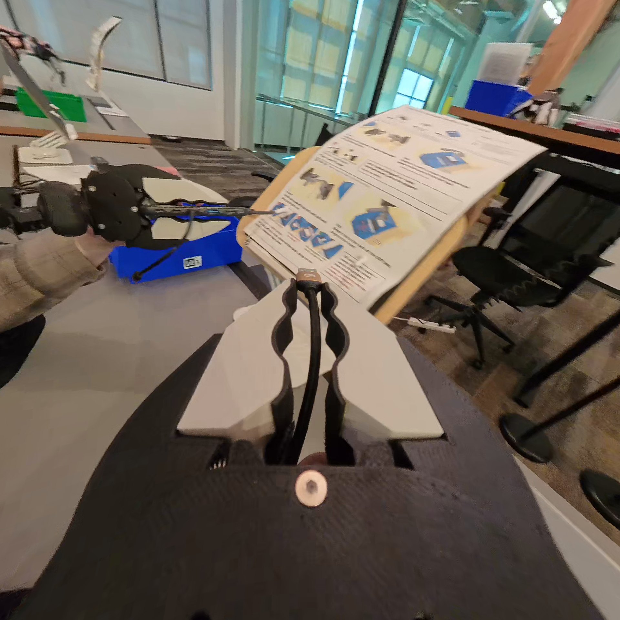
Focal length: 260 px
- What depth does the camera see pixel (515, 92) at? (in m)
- 1.086 m
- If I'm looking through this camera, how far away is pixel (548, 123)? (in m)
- 1.128 m
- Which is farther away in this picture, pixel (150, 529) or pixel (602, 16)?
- pixel (602, 16)
